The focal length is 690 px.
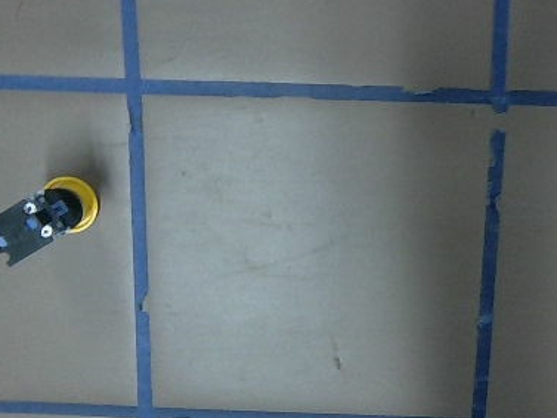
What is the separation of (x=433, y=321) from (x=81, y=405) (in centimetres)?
26.2

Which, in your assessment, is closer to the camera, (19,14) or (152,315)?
(19,14)

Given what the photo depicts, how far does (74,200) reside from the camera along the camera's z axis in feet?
1.49

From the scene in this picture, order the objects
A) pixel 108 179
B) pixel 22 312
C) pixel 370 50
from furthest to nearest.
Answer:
1. pixel 22 312
2. pixel 108 179
3. pixel 370 50

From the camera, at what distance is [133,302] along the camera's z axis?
49.5 centimetres

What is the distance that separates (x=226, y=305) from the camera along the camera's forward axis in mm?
489

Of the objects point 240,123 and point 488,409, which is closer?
point 240,123

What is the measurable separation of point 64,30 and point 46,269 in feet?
0.54

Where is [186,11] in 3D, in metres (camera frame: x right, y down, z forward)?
(-0.058, -0.127, 0.441)

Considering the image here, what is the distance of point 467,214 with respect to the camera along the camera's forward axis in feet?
1.49

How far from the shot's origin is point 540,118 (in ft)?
1.42

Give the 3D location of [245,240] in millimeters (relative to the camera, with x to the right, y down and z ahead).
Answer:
(-22, 21, 475)

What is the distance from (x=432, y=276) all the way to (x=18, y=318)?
29.3cm

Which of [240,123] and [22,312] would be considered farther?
[22,312]

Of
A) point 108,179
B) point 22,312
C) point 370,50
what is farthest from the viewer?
point 22,312

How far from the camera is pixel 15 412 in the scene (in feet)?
1.73

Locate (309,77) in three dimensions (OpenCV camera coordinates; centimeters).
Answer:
(2.0, -8.6, 44.4)

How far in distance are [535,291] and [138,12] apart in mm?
325

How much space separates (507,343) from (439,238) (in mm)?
92

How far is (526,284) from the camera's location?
18.21 inches

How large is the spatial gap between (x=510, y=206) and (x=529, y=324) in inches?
3.43

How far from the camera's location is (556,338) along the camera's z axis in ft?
1.54

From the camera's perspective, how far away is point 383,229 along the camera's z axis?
463mm
